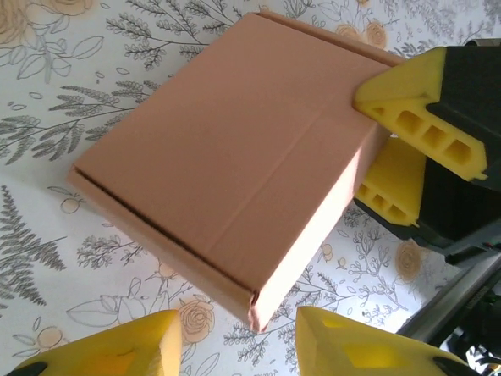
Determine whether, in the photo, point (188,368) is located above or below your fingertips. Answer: Below.
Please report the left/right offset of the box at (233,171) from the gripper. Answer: 0.002 m left.
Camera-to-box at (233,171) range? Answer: 0.142 m.
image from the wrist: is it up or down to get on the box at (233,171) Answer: Up.
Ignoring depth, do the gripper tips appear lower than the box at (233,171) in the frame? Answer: Yes.
